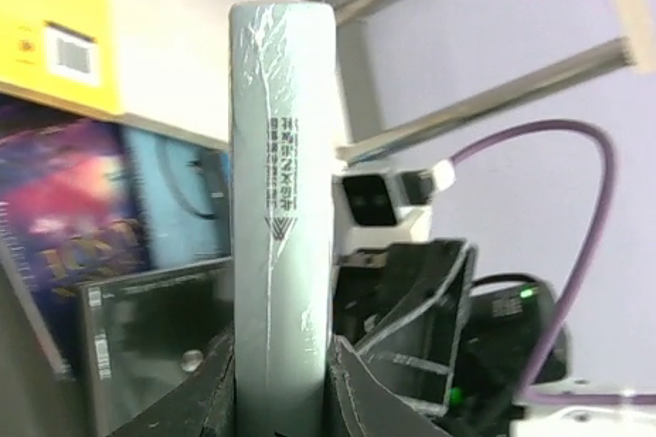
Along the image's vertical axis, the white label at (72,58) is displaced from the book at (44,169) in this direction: up.
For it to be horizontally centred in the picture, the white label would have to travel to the right.
